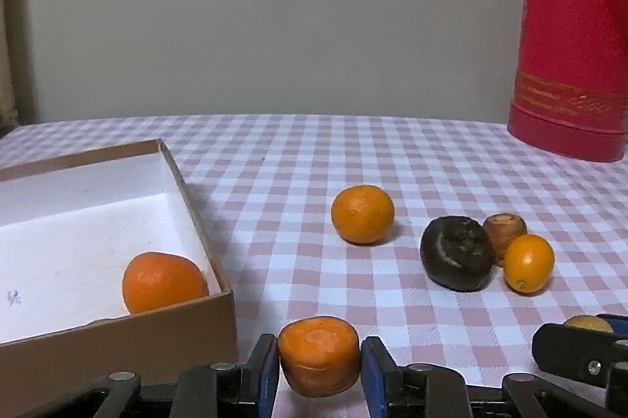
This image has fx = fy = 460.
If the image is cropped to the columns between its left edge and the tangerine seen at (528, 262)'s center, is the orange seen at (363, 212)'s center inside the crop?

Yes.

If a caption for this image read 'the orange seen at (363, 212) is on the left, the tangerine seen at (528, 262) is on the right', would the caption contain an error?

No.

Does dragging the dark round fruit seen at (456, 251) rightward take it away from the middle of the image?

Yes.

